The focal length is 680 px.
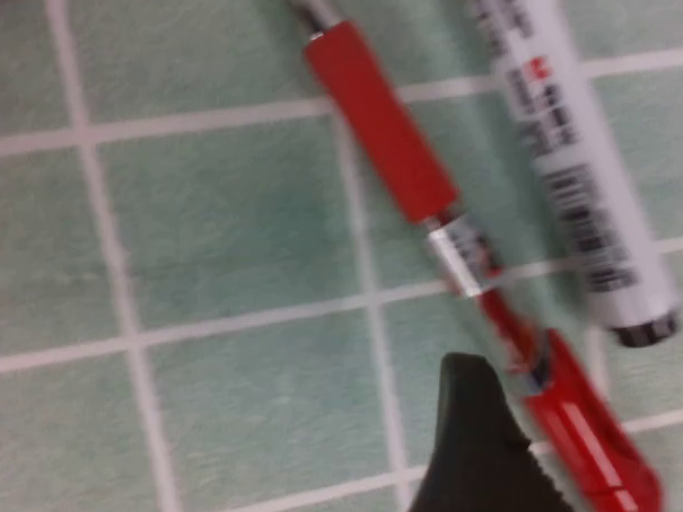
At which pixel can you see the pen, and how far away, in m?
(383, 132), 0.121 m

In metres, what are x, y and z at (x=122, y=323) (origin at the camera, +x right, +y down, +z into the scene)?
(-0.040, 0.012, 0.124)

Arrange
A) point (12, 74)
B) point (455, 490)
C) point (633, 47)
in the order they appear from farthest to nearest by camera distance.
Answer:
point (633, 47) > point (12, 74) > point (455, 490)

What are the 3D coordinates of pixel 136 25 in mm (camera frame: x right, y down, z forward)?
(-36, -40, 121)

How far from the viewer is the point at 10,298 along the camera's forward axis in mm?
120

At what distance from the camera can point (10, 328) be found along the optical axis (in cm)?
12.1

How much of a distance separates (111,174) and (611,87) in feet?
0.32

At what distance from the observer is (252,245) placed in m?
0.13

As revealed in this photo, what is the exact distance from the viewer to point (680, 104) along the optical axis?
0.14m

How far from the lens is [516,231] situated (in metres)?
0.14

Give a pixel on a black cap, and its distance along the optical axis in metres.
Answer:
[647,329], 0.128 metres

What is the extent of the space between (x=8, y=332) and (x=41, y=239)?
17 mm

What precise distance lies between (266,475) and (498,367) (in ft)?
0.17

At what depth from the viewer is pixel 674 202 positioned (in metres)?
0.14

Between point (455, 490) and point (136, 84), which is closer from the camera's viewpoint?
point (455, 490)

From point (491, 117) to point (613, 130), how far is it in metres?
0.03

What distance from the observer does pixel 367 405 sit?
5.25 inches

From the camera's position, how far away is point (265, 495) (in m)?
0.13
